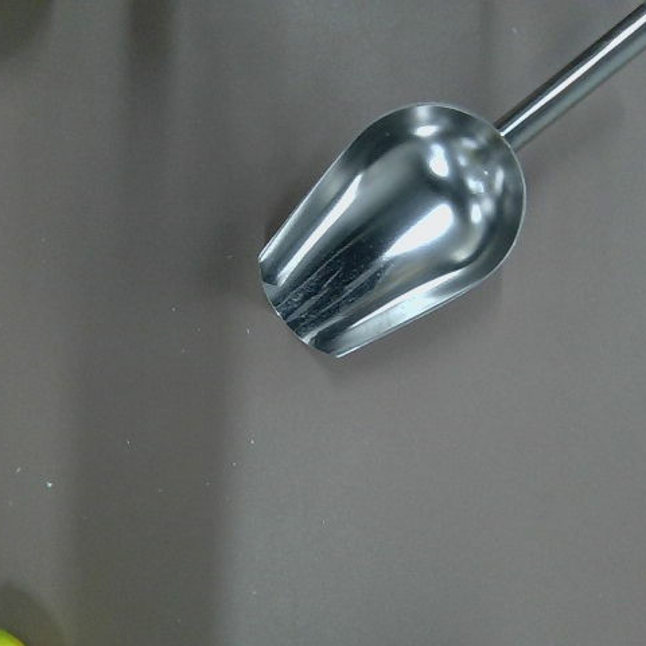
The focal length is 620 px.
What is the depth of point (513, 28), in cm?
34.6
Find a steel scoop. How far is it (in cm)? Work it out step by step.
Location: (399, 229)
Edges: (414, 105), (524, 216)
Span in the image = sqrt((524 - 414)**2 + (216 - 105)**2) = 156 px
True span ~ 7.9 cm
Distance = focal length * true span / span in the image = 620 * 7.9 / 156 = 31.4 cm
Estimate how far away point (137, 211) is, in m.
0.35
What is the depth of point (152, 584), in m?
0.35
